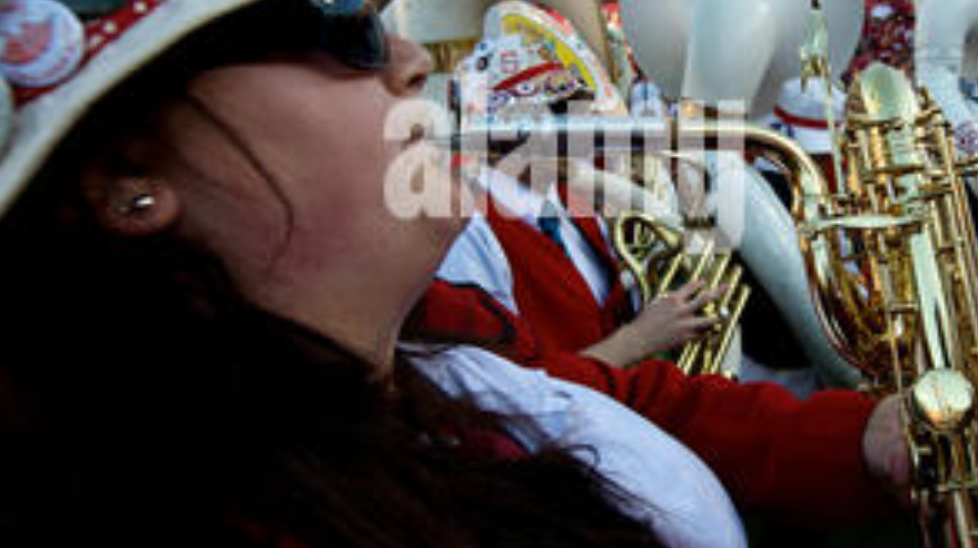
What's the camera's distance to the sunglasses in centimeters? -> 76.5 centimetres
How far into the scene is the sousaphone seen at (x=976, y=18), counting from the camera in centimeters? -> 298.0 centimetres
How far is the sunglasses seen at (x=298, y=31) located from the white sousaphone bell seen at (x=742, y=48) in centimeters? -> 142.6 centimetres
